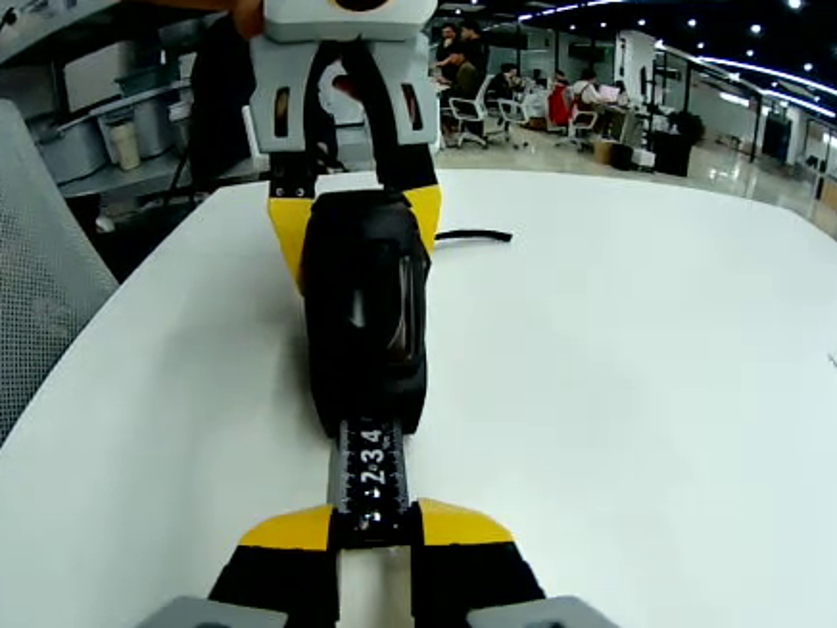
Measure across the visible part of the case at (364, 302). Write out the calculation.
True size ≈ 8.8 cm
Edges: (364, 191), (364, 417)
Size in the image = 417 − 191 = 226 px
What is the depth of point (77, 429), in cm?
16.1
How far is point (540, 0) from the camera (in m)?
4.201
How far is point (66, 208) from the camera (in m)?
0.254
